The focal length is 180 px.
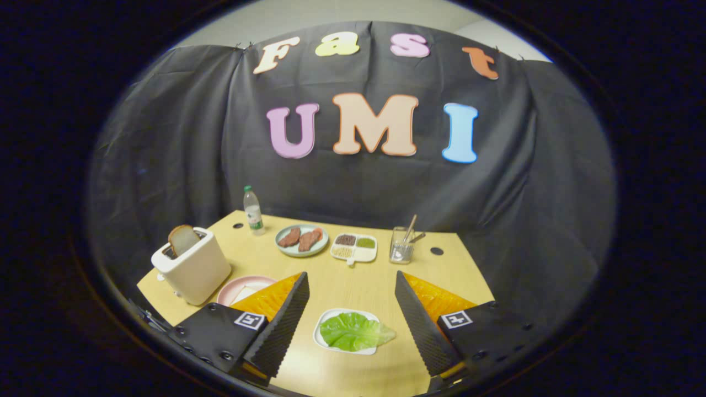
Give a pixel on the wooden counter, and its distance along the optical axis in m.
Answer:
(353, 275), 0.530 m

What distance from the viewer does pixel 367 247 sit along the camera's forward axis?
2.202 ft

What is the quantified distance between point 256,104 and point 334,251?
0.99 meters

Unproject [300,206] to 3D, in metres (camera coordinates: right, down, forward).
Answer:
(-0.313, 0.005, 0.961)

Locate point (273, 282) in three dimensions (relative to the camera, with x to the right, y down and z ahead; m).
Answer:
(-0.236, 0.244, 0.424)

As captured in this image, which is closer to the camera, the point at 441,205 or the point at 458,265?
the point at 458,265

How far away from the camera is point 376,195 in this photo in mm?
861

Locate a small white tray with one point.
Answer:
[325,317]

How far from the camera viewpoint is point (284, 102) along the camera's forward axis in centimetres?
73.6

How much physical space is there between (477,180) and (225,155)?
141.5 centimetres

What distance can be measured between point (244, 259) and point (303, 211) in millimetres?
488

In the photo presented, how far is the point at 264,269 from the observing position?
1.655 feet

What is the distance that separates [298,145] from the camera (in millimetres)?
822

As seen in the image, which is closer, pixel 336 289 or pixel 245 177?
pixel 336 289

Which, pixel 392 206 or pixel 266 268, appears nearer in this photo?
pixel 266 268

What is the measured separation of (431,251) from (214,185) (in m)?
1.25

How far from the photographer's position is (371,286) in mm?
486

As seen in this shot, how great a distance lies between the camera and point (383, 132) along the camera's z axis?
2.415 feet

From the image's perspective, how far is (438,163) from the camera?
2.451ft
